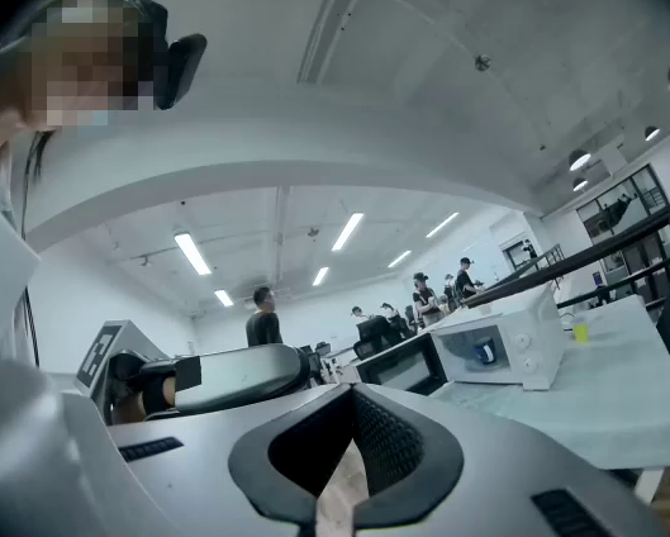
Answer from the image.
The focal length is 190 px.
The real-world distance between the point at (x=259, y=119) and the point at (x=195, y=208) is approximately 2.03 m.
The distance between the lens and the point at (x=259, y=119) is 1.14 m.
The camera is separated from the point at (x=456, y=122) by 2.09 m.
